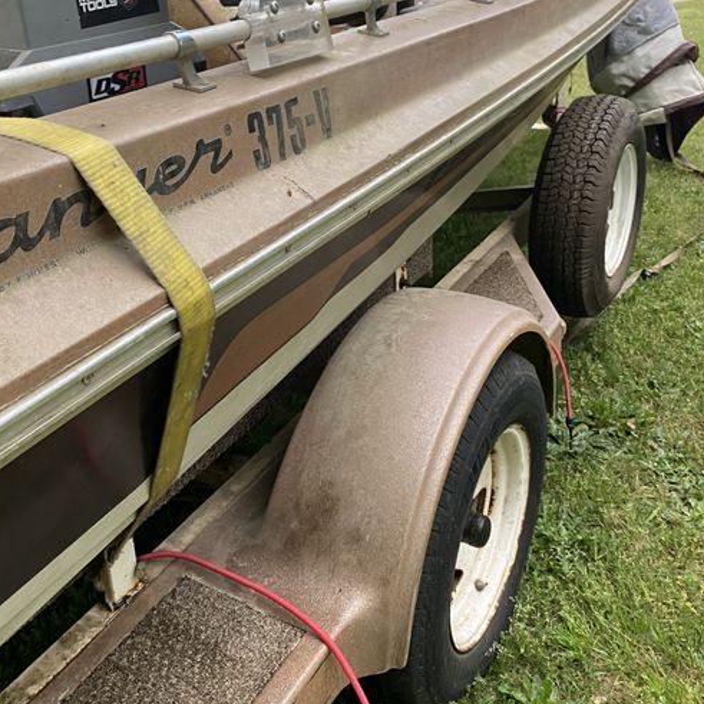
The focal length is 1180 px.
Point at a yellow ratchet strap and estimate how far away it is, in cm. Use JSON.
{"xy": [142, 240], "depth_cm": 144.1}
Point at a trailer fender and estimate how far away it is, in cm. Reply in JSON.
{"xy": [382, 460], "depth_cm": 179.5}
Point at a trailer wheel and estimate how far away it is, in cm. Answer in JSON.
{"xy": [476, 544], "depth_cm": 200.1}
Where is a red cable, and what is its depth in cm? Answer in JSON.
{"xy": [294, 614], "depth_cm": 169.8}
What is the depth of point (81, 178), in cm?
143.5
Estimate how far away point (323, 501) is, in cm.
179.9
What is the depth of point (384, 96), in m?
2.048
